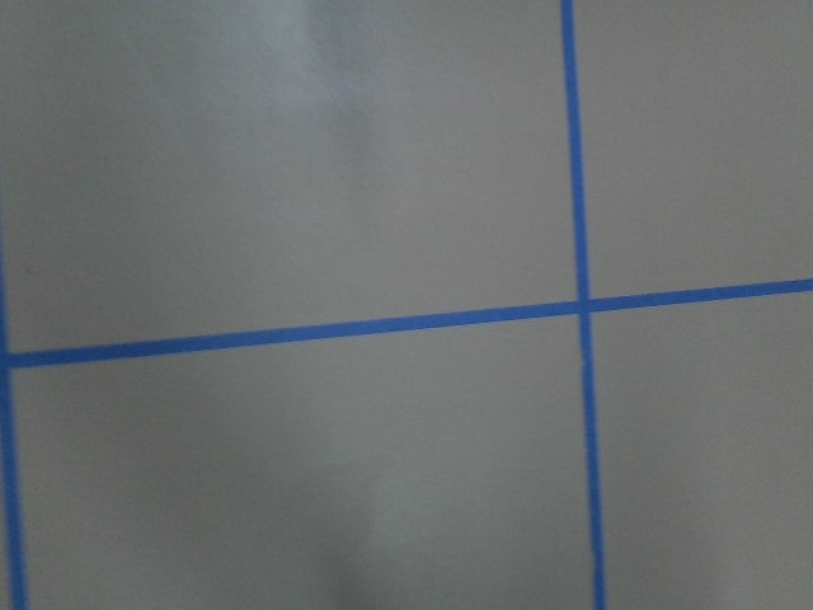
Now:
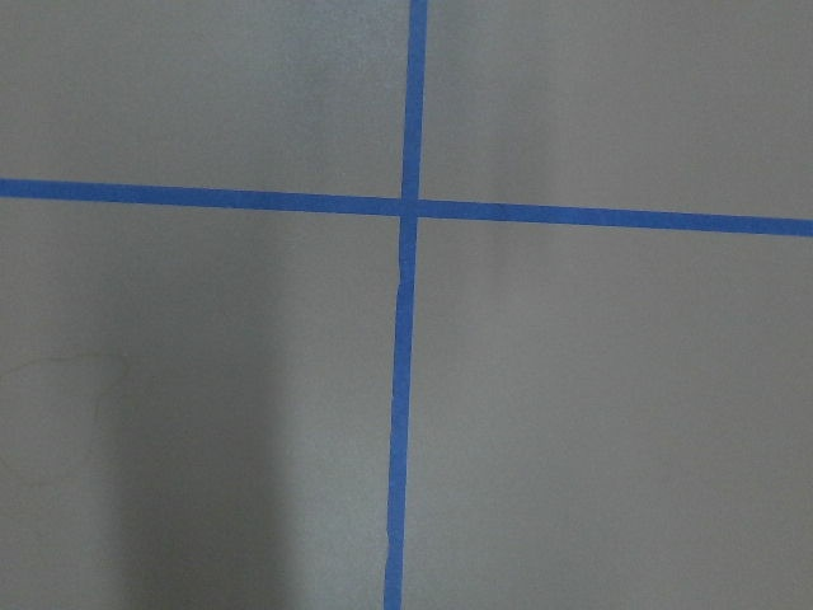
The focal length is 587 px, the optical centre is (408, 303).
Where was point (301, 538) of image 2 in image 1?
[533, 565]
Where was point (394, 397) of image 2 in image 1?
[587, 448]
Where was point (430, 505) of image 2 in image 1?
[621, 524]
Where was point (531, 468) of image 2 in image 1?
[687, 484]
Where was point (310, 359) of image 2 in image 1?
[524, 430]
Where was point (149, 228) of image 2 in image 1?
[396, 349]
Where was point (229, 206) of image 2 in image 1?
[453, 324]
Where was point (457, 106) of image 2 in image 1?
[608, 225]
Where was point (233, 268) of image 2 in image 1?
[461, 371]
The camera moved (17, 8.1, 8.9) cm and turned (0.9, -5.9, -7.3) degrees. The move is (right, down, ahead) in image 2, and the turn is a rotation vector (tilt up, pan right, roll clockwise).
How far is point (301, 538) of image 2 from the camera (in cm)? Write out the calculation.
Match in image 1: (533, 565)
Lens distortion: small
Without the rotation = (533, 565) rotated by (-0.9, 5.9, 7.3) degrees = (562, 601)
Parallax in x = 562 - 301 = 261 px
Pixels from centre = 562 - 408 = 154 px
Depth = (focal length * move right - pixels from centre * move ahead) / parallax = (587 * 17 - 154 * 8.9) / 261 = (9979 - 1370.6) / 261 = 8608.4 / 261 = 33.0 cm
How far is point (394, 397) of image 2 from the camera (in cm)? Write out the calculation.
Match in image 1: (587, 448)
Lens distortion: small
Without the rotation = (587, 448) rotated by (-0.9, 5.9, 7.3) degrees = (635, 490)
Parallax in x = 635 - 394 = 241 px
Pixels from centre = 635 - 408 = 227 px
Depth = (focal length * move right - pixels from centre * move ahead) / parallax = (587 * 17 - 227 * 8.9) / 241 = (9979 - 2020.3) / 241 = 7958.7 / 241 = 33.0 cm
